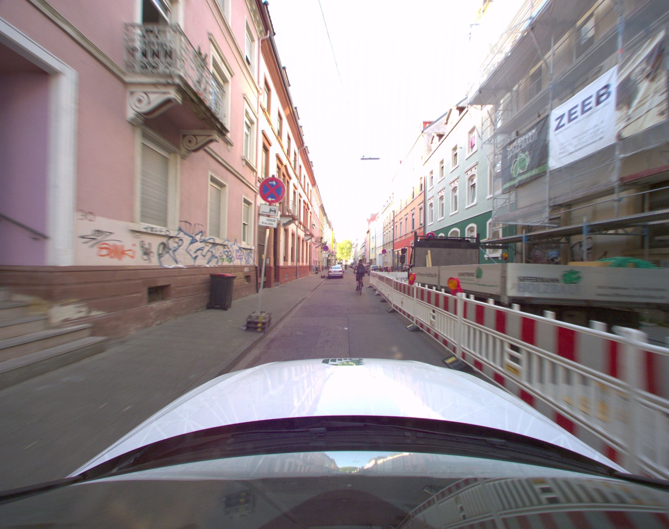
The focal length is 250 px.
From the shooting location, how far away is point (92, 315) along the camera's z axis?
3.93 metres

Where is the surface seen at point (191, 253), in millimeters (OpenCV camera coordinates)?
(-3909, -258, 6648)

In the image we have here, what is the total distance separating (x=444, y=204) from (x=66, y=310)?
2075 cm

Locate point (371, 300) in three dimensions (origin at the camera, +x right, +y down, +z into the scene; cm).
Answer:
(132, 153, 1042)

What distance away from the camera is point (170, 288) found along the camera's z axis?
5.80 m

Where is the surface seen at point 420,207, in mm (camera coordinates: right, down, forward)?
(8316, -5575, 25548)

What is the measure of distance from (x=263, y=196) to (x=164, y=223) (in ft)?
8.23

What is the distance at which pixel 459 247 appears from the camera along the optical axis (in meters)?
9.50

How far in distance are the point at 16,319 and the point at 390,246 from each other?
40.0 meters

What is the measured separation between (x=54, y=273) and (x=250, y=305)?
4956mm

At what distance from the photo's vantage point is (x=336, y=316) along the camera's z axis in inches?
288

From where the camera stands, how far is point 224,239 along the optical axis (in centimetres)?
854

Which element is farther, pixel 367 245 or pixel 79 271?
pixel 367 245

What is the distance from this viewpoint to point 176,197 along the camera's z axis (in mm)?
5980

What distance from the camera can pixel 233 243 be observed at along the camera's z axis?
30.2 ft

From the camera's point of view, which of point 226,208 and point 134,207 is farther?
point 226,208

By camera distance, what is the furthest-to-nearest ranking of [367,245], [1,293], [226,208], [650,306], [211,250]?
[367,245] > [226,208] > [211,250] > [650,306] > [1,293]

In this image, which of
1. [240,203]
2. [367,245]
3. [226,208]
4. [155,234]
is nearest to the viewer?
[155,234]

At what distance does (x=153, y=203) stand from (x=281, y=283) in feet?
36.3

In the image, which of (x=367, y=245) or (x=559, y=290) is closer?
(x=559, y=290)

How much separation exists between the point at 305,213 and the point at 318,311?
19.9 meters

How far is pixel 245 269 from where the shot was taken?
1021cm

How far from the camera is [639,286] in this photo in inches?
154
